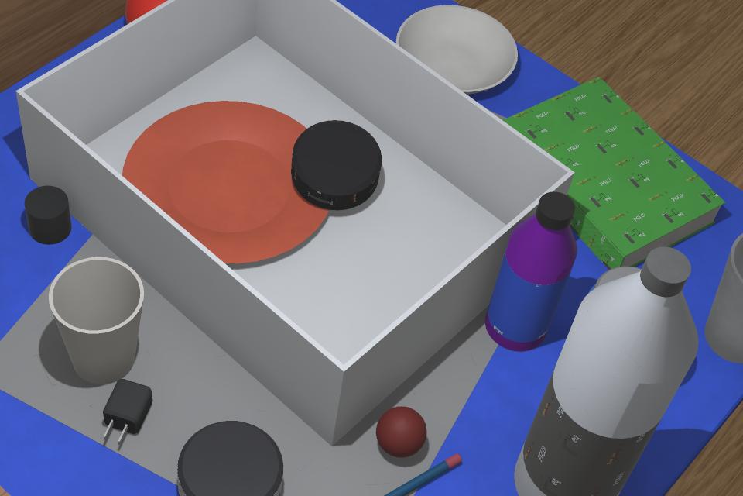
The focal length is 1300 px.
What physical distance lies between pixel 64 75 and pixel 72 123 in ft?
0.216

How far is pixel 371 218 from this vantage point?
125.4 centimetres

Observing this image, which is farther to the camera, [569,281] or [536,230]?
[569,281]

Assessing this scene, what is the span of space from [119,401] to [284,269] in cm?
21.0

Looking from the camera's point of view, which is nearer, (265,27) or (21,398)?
(21,398)

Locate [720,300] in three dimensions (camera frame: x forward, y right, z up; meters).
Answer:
(1.163, 0.311, -0.047)

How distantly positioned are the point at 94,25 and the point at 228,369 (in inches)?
23.37

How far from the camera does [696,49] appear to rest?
9.188ft

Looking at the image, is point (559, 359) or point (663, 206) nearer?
point (559, 359)

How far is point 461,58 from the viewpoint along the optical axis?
55.07 inches

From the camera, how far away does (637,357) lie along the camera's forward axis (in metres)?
0.890

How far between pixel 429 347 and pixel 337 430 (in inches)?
4.59

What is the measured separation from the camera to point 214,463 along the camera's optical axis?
1045mm

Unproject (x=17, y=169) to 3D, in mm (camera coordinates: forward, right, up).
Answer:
(1251, -340, 75)

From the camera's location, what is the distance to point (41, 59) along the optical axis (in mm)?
1516

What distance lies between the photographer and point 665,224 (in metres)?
1.249

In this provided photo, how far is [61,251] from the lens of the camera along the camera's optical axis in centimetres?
119.8
